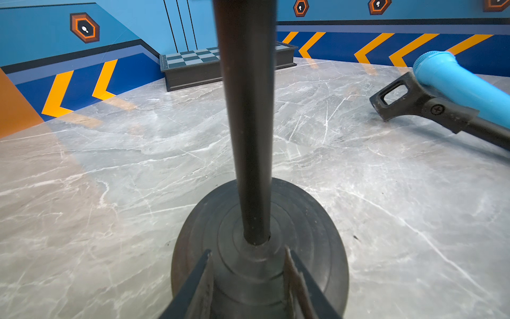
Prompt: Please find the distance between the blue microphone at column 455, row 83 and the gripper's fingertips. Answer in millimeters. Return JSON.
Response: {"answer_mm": 362}

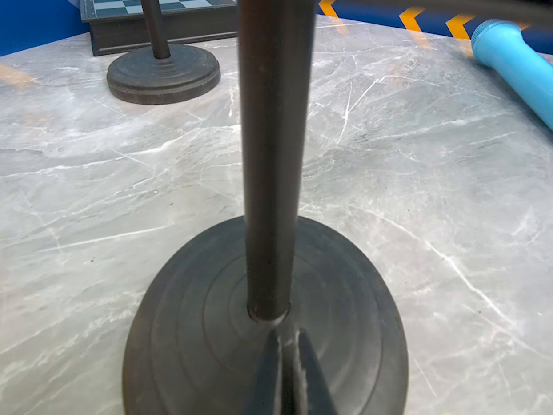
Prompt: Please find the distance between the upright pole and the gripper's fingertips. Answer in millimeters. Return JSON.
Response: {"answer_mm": 65}

